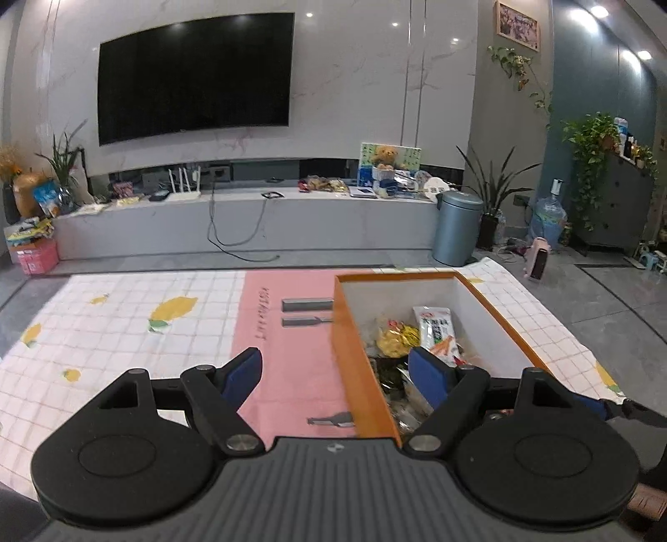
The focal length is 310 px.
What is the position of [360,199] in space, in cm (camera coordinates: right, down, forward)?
(14.2, -43.2, 165.8)

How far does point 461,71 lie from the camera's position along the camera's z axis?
1567 millimetres

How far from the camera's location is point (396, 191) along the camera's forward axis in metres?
1.75

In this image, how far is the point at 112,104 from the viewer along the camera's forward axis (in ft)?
4.12

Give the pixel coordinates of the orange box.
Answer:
(349,346)

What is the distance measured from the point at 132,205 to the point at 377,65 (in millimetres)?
1649

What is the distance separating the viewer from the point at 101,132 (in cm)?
132.2

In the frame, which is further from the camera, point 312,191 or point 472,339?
point 312,191

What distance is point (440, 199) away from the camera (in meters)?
1.66

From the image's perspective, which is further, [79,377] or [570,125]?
[570,125]

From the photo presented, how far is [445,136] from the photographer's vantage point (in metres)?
1.79

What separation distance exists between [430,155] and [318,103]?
31.04 inches

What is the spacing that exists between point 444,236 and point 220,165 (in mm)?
1372

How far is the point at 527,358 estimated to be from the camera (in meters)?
0.33

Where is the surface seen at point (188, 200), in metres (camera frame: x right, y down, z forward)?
(-0.803, -0.432, 1.535)

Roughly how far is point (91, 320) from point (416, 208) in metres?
1.64

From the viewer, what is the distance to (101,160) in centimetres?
149.5
